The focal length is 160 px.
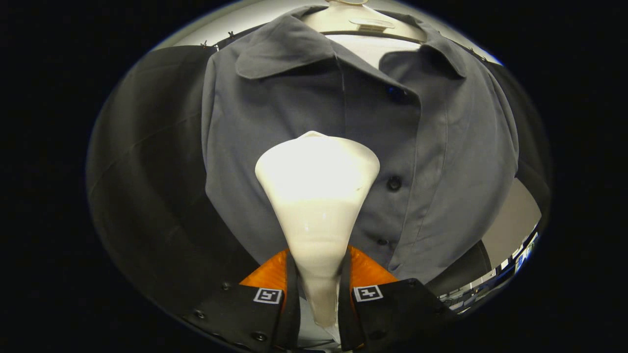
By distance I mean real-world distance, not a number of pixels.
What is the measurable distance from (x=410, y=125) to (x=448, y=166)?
7.6 centimetres

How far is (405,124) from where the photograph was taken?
0.127 m

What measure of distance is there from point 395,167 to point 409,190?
0.117 ft

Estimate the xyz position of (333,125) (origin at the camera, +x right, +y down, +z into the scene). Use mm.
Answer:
(15, -63, 145)

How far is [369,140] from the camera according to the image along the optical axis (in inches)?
5.58

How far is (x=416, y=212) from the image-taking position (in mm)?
168

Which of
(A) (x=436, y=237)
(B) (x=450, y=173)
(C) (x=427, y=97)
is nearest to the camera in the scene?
(C) (x=427, y=97)

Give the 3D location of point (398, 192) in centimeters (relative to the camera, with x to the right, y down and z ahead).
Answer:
(8.5, 1.2, 15.6)

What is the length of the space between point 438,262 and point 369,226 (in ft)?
0.730

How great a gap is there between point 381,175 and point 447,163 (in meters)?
0.086

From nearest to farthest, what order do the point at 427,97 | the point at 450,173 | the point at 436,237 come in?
the point at 427,97 → the point at 450,173 → the point at 436,237

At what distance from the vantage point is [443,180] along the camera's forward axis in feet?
0.491

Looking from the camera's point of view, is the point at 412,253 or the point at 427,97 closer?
the point at 427,97

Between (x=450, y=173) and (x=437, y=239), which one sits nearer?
(x=450, y=173)

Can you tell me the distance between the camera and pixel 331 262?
111 millimetres

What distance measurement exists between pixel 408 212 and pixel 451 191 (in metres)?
0.070

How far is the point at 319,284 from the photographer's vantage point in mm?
109

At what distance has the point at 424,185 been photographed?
0.491 feet

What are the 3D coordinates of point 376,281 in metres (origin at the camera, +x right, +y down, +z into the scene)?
(0.036, 0.070, 0.077)

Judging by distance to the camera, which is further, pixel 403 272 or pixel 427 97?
pixel 403 272

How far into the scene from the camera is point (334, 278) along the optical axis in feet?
0.358

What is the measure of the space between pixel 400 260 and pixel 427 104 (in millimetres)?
264

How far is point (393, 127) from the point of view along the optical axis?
131 mm
